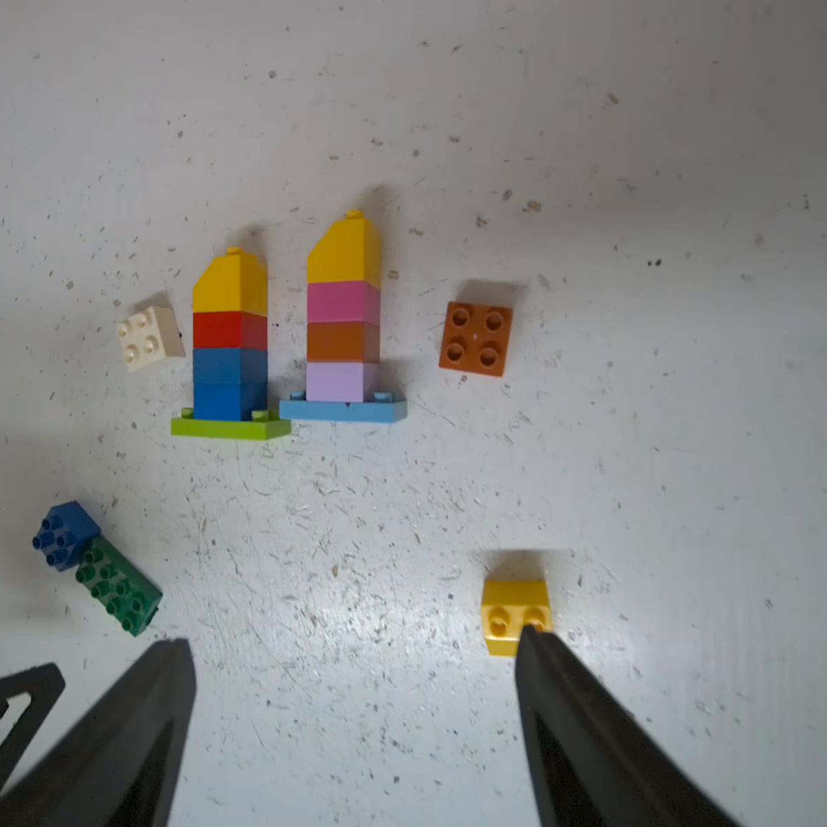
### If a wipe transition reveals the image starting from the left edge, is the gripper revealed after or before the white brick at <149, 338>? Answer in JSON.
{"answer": "after"}

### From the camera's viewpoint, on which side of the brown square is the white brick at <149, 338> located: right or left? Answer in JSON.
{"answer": "left"}

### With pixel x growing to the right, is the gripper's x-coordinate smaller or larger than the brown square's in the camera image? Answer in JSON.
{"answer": "smaller"}

